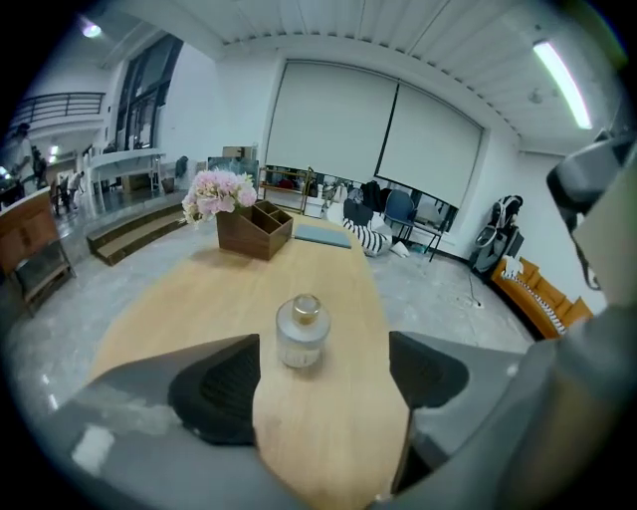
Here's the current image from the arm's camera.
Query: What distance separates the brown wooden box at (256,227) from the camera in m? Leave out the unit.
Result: 0.32
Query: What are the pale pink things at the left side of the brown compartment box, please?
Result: Flowers
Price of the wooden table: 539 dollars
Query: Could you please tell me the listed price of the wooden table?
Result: The wooden table is listed at 539 dollars.
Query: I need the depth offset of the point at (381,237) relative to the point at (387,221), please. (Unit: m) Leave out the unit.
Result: -0.31
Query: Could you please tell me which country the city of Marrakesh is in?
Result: Marrakesh is in Morocco.
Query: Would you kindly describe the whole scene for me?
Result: A light wooden table stands in a bright, white-walled room, with a few items resting on top of it. Large windows with pale blinds are at the back, and an orange sofa is on the right. Parts of a gripper are visible in the foreground.
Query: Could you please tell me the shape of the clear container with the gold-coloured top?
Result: Roughly cylindrical
